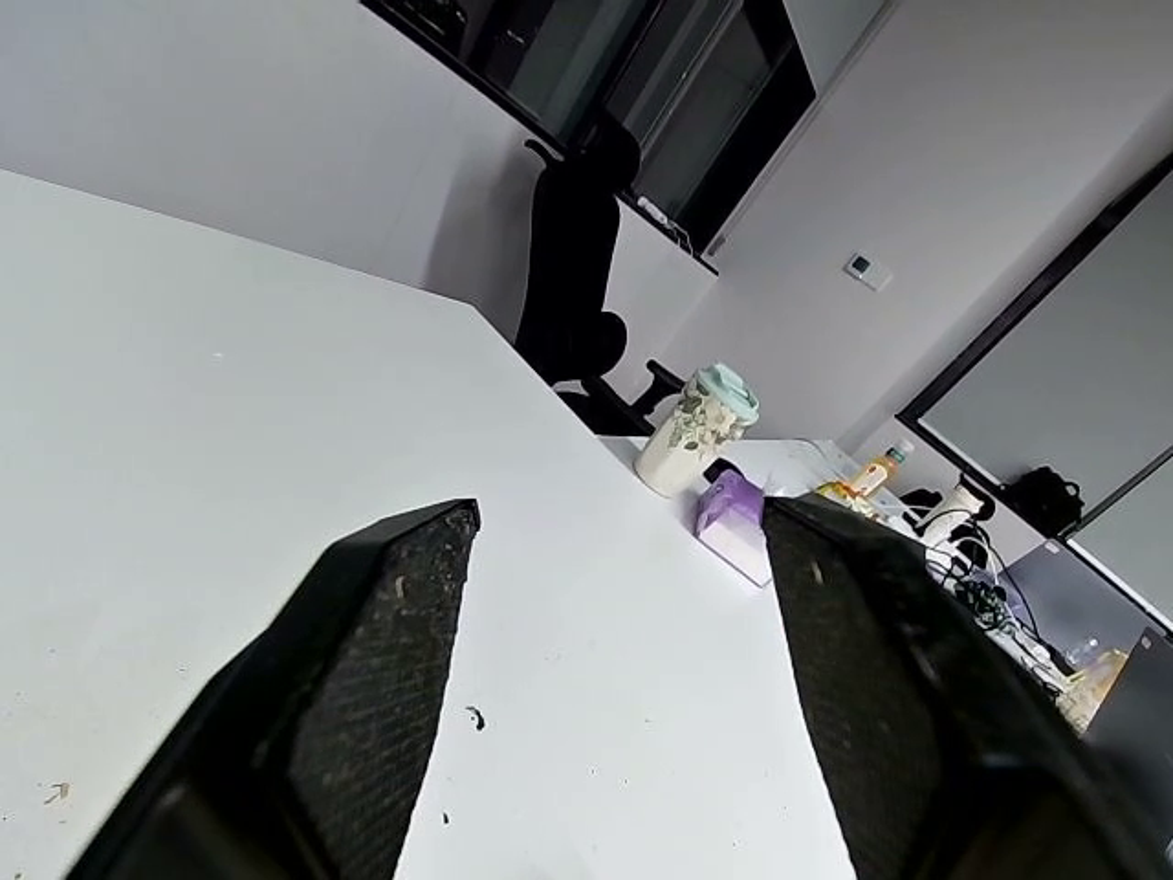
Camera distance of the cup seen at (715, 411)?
23.0 inches
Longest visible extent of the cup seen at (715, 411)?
6.1 inches
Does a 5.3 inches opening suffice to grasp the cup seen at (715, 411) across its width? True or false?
true
